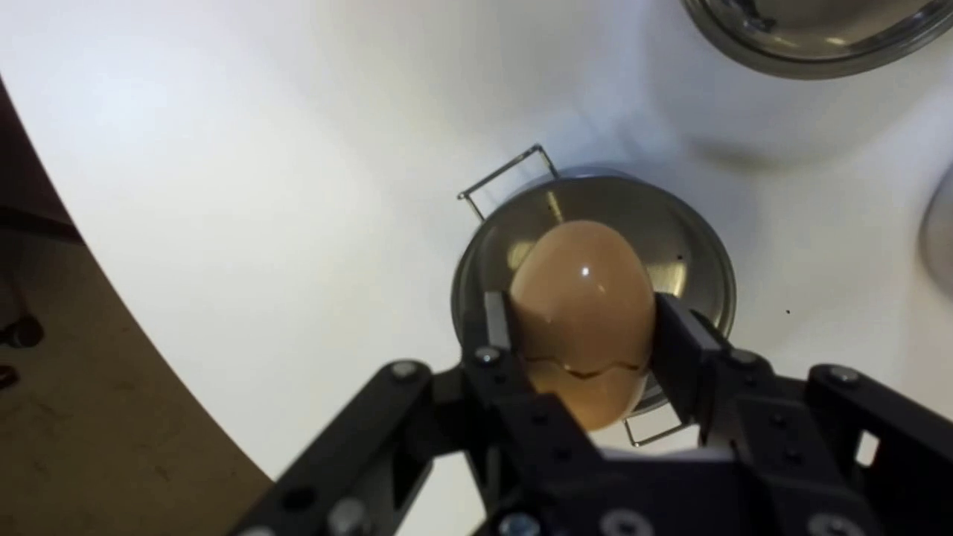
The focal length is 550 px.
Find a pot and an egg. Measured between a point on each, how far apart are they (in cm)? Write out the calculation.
Pot: at (689, 257), depth: about 19.4 cm
Egg: at (584, 291), depth: about 15.4 cm
Offset in the image plane: about 4.6 cm
Depth offset = 19.4 - 15.4 = 4.0 cm
Straight-line distance = sqrt(offset in the image plane^2 + depth offset^2) = sqrt(4.6^2 + 4.0^2) = 6.1 cm
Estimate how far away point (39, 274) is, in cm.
123.0
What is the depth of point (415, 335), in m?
0.268
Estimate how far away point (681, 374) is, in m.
0.144
